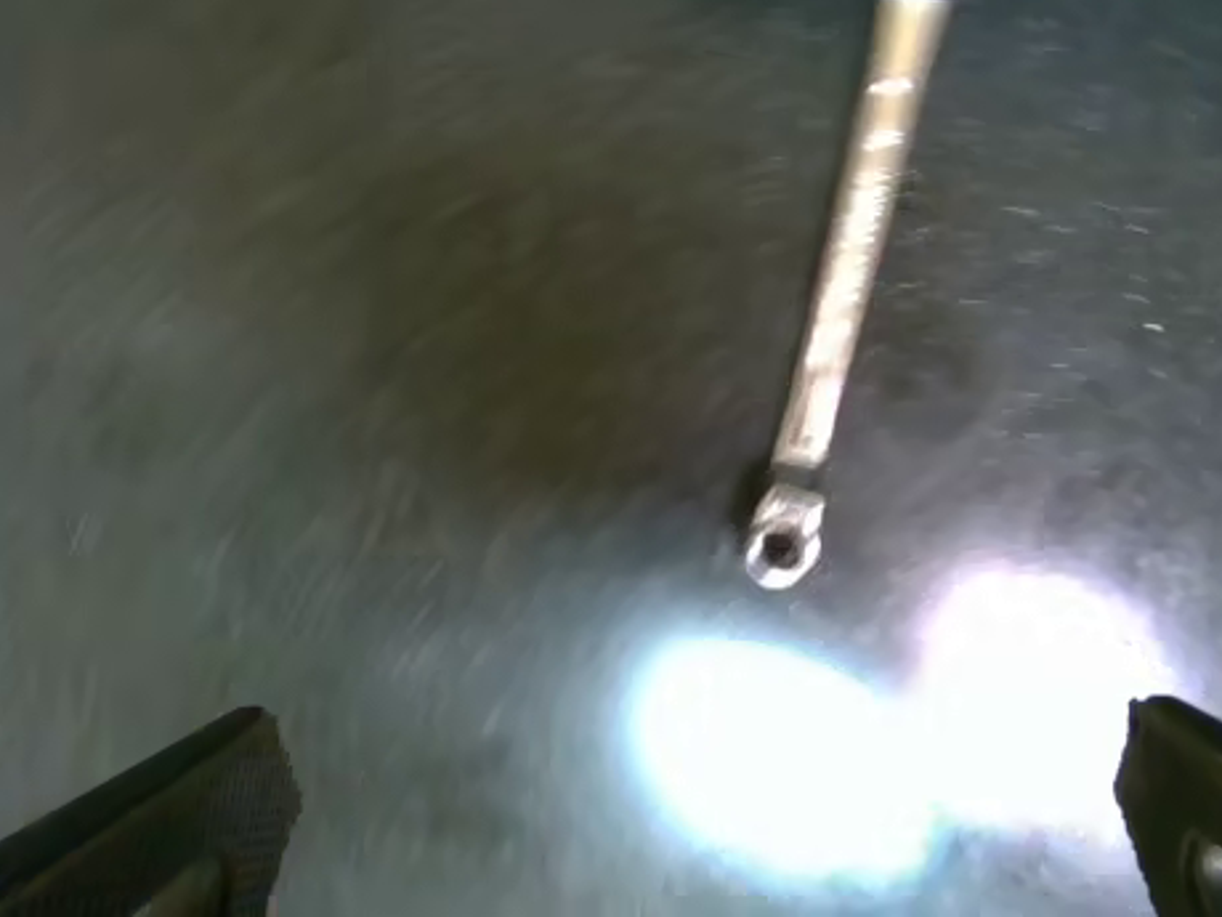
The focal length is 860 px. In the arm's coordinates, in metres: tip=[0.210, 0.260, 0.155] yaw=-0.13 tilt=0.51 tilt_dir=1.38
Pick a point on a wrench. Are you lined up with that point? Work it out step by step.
Wrench: pixel (785, 540)
Spot straight below the gripper: (700, 585)
Error right in the picture ≈ 0.024 m
Error up in the picture ≈ 0.014 m
Picture right, in the arm's axes = (cos(yaw), sin(yaw)) = (cos(-0.13), sin(-0.13)) = (0.992, -0.130)
Picture up, in the arm's axes = (-sin(yaw), cos(yaw)) = (0.130, 0.992)
Move = error right × picture right + error up × picture up = 0.024 × (0.992, -0.130) + 0.014 × (0.130, 0.992) = (0.026, 0.011) m
New position = tip + move = (0.210, 0.260) + (0.026, 0.011) = (0.236, 0.271) m
Length of the move = √(0.026² + 0.011²) = 0.028 m
Lined up (within 0.02 m)? 0.028 ≥ 0.02, so no
